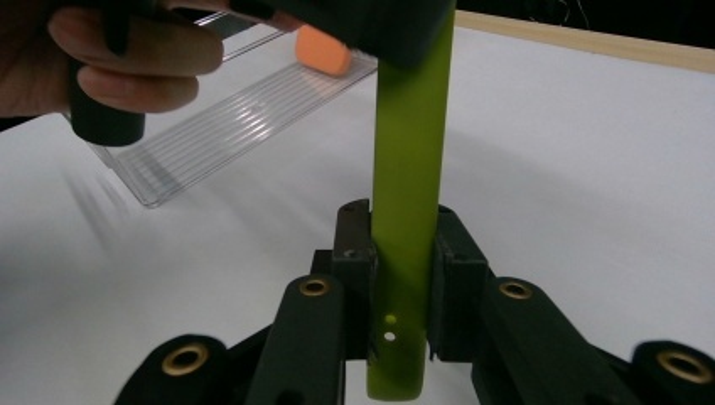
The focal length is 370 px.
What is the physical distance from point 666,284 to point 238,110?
0.339 meters

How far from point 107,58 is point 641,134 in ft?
1.007

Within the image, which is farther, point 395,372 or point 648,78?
point 648,78

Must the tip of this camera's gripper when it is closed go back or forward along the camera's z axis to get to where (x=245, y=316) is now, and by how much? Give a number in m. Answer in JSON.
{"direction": "forward", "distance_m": 0.080}

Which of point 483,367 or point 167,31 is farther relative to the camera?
point 167,31

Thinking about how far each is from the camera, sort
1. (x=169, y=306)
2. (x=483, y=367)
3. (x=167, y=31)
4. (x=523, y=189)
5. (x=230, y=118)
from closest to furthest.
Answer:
(x=483, y=367), (x=167, y=31), (x=169, y=306), (x=523, y=189), (x=230, y=118)

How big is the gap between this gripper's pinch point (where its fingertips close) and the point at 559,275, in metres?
0.120

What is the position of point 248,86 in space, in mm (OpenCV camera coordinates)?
(-113, -121, 383)

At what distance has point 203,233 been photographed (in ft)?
0.790

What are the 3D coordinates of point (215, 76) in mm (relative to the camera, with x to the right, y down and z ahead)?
(-162, -143, 416)

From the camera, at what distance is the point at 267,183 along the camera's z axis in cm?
26.7

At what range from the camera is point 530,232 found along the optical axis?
203 mm

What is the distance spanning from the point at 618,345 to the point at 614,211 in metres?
0.081

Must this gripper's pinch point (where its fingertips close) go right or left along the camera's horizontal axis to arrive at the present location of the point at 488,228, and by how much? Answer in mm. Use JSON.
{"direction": "right", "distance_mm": 66}

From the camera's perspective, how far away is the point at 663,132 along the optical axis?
0.242 m

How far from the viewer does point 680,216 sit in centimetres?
19.5

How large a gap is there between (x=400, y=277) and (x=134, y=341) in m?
0.176

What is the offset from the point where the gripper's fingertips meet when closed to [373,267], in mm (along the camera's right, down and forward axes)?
(-5, 7, -36)

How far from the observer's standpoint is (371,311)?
79 mm

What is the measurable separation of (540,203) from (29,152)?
1.487 ft

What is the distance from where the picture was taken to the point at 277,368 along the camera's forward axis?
5.0 centimetres

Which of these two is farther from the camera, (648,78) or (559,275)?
(648,78)

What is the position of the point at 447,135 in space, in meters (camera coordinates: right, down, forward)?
(0.068, -0.050, 0.275)

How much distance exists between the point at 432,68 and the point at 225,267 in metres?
0.186

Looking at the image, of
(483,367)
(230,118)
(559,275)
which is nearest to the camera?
(483,367)

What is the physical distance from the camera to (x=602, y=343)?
0.517 feet

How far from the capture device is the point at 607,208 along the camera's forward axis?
0.207 metres
